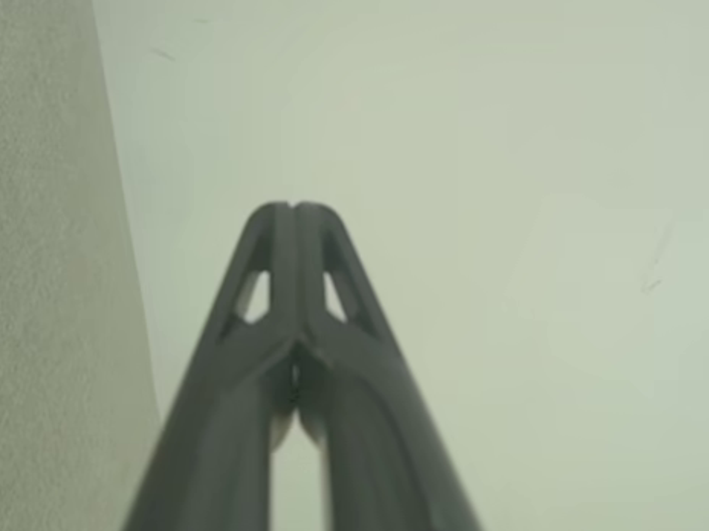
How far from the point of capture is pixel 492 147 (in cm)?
60.4

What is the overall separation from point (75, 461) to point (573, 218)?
1.433 ft

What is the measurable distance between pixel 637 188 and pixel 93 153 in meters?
0.432

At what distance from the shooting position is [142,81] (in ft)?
1.996

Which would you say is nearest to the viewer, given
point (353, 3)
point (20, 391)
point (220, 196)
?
point (20, 391)

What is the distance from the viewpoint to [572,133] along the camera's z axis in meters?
0.599

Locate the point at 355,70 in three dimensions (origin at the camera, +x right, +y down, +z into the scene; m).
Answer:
(0.001, -0.159, 0.598)

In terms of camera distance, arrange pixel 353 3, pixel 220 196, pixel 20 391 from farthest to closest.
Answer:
pixel 220 196 → pixel 353 3 → pixel 20 391

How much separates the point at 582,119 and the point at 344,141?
188 millimetres

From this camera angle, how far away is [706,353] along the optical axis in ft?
2.352

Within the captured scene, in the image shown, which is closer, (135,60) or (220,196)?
(135,60)

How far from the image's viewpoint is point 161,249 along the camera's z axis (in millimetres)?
709

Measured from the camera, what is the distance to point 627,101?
58.6 centimetres

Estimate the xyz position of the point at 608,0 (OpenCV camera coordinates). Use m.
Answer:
(0.185, -0.194, 0.547)

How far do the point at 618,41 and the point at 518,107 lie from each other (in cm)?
8.4

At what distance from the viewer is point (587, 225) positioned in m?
0.643

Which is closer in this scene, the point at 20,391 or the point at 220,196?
the point at 20,391

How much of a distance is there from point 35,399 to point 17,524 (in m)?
0.055

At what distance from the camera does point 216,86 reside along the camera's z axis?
0.615 m

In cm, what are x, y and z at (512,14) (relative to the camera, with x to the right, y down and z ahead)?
(11.9, -18.9, 55.7)

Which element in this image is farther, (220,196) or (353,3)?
(220,196)

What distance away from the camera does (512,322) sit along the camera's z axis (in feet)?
2.281

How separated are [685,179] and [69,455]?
0.505 m
